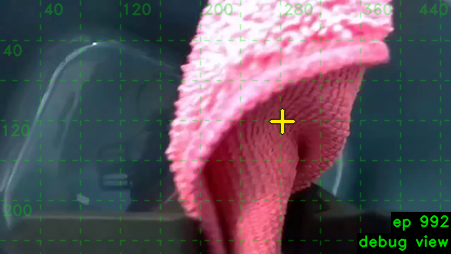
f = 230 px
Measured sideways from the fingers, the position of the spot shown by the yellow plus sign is 0.005 meters right.
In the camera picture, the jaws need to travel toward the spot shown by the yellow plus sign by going up.
